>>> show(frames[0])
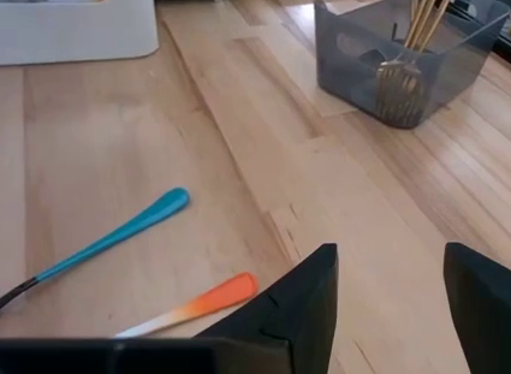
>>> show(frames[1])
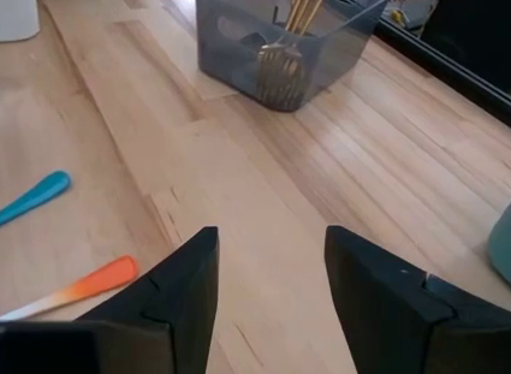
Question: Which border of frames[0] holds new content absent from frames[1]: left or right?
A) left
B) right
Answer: A) left

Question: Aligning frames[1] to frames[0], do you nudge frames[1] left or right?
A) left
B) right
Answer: B) right

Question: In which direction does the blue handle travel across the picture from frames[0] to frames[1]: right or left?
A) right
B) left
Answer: B) left

